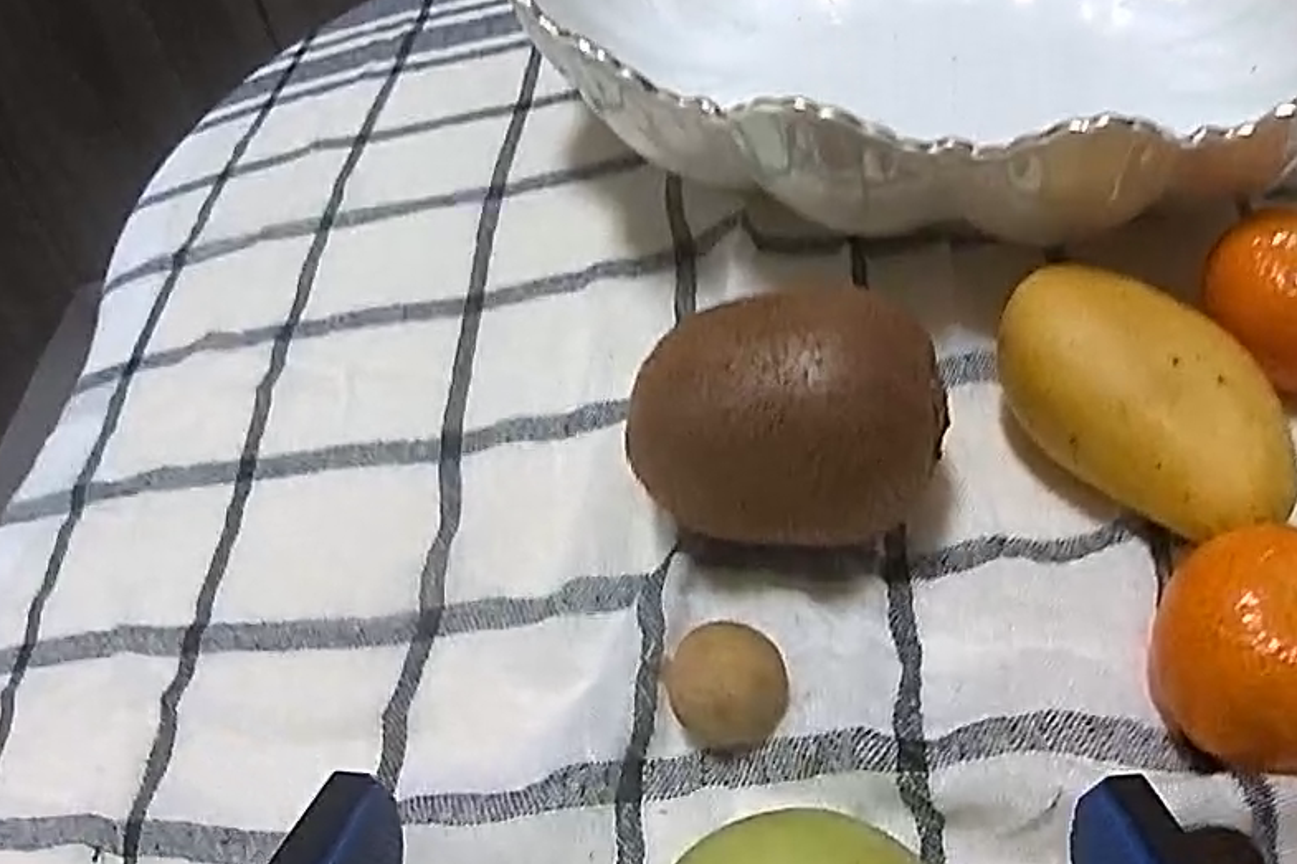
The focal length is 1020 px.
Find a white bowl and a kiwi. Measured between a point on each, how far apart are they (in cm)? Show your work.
White bowl: at (1035, 23), depth ≈ 33.3 cm
Kiwi: at (795, 412), depth ≈ 18.5 cm
Difference across the image ≈ 19.2 cm
Depth difference = 33.3 − 18.5 = 14.8 cm
Total distance = √(difference across the image² + depth difference²) = √(19.2² + 14.8²) = 24.2 cm
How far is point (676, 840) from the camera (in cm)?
18.1
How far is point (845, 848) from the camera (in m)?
0.137
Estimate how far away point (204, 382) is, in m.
0.278
